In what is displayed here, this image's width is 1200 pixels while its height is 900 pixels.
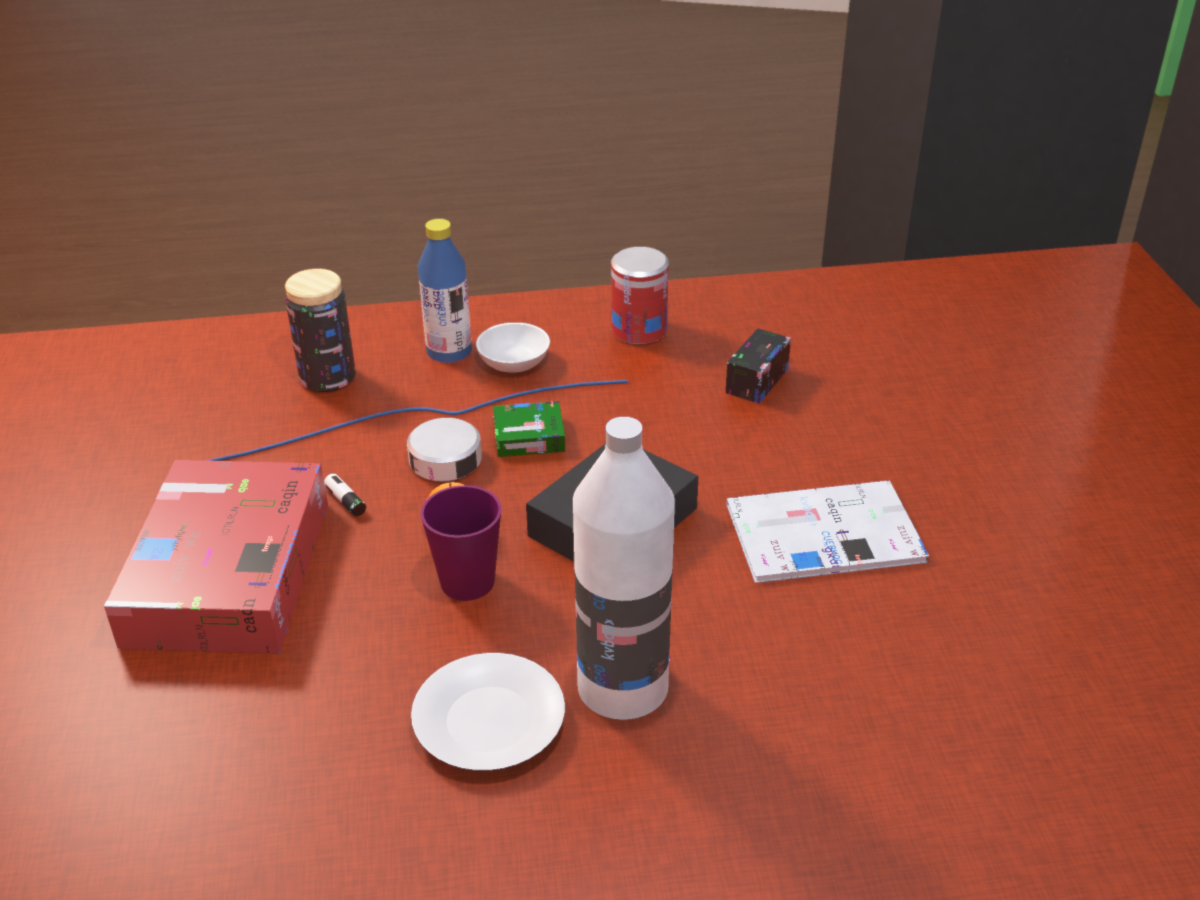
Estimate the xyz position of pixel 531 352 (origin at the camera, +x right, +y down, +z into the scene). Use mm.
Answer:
(-89, -127, 1759)

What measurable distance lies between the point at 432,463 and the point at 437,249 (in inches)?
11.53

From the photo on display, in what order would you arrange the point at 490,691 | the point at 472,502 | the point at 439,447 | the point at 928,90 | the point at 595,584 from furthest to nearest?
the point at 928,90
the point at 439,447
the point at 472,502
the point at 490,691
the point at 595,584

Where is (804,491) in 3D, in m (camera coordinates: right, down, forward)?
(0.231, 0.047, 1.523)

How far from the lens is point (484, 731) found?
1258 millimetres

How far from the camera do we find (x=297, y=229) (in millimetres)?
3428

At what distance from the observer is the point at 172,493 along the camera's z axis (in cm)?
145.0

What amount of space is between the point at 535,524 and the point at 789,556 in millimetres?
274

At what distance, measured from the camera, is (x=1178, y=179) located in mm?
1863

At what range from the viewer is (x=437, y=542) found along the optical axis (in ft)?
4.420

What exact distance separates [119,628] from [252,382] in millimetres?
468

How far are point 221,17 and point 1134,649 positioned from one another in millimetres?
4121

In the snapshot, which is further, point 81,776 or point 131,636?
point 131,636

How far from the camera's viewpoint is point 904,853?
3.784ft

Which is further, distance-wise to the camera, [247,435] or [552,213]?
[552,213]

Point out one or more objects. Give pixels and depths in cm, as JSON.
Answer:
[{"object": "can", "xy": [639, 295], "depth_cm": 173.0}, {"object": "box", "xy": [529, 429], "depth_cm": 159.4}]

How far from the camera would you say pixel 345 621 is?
137.9 centimetres

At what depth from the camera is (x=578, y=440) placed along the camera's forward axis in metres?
1.617
